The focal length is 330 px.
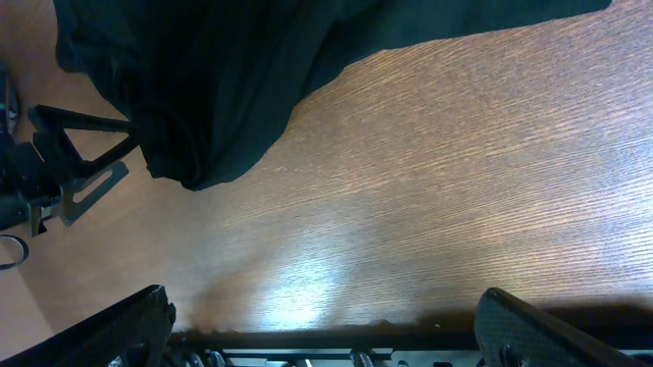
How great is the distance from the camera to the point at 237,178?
35.9 cm

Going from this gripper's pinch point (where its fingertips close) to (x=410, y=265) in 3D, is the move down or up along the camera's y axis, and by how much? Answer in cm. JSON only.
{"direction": "down", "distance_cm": 3.8}

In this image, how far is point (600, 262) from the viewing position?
8.59 inches

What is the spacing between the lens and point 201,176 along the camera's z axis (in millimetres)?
344

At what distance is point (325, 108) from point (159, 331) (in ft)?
0.734

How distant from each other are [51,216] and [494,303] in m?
0.320

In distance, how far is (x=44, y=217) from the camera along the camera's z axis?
0.857 ft

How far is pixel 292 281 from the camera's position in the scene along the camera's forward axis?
365 millimetres

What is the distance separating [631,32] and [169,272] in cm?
54.1

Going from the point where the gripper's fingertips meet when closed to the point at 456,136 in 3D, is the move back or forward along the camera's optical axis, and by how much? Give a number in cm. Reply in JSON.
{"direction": "forward", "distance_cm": 14.4}

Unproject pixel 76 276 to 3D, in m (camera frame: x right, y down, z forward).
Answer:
(-0.500, 0.191, 0.662)

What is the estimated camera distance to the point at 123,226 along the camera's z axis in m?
0.508

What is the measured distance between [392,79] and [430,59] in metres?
0.030

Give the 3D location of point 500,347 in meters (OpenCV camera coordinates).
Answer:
(0.046, 0.043, 0.085)

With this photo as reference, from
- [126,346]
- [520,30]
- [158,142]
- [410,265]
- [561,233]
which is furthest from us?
[158,142]

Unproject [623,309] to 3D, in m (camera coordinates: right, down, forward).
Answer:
(0.201, 0.085, 0.220)

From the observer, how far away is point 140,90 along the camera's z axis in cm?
35.0

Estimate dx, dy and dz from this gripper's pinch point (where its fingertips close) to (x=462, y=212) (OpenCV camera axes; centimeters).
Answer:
(10.7, -1.2, 15.8)

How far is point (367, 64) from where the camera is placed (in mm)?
255

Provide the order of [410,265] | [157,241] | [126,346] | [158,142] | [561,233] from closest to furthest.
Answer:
[126,346] → [561,233] → [410,265] → [158,142] → [157,241]

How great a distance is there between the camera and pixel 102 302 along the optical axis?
0.634 meters

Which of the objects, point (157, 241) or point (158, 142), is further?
point (157, 241)

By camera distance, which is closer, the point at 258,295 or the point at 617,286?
the point at 617,286

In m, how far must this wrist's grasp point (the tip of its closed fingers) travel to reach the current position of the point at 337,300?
0.261

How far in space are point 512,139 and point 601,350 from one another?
0.190 m

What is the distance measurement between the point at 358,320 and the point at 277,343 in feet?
0.405
